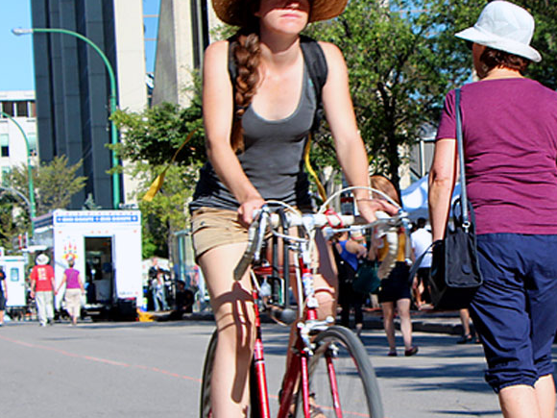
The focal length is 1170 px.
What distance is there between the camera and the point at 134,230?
115 ft

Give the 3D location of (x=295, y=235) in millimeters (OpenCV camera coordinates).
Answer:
(53, 84, 3669)

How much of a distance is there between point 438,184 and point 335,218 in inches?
39.6

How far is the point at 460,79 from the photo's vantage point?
31336 millimetres

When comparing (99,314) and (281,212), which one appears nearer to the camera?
(281,212)

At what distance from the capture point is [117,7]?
74.7 metres

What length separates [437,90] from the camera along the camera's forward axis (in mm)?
31033

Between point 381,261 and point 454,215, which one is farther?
point 454,215

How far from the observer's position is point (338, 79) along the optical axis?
4.07 metres

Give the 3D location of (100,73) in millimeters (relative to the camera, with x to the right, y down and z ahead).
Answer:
(-11611, -8822, 76526)

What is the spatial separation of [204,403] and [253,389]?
432 mm

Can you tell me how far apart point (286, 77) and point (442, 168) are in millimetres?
810

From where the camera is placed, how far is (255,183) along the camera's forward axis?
4047mm

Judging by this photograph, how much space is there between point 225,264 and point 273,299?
265 mm

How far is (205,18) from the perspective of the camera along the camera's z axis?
63.2m

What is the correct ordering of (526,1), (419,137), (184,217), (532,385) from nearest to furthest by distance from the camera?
(532,385), (526,1), (419,137), (184,217)

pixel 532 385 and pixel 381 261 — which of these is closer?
pixel 381 261

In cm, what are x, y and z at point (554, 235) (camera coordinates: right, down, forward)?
(105, 10, 446)

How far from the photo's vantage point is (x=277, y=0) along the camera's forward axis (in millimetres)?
4002

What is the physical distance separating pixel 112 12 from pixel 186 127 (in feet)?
130

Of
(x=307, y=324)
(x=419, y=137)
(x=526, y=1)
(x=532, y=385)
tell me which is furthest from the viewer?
(x=419, y=137)

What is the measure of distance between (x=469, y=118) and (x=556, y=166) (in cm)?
44

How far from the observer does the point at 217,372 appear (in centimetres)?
397
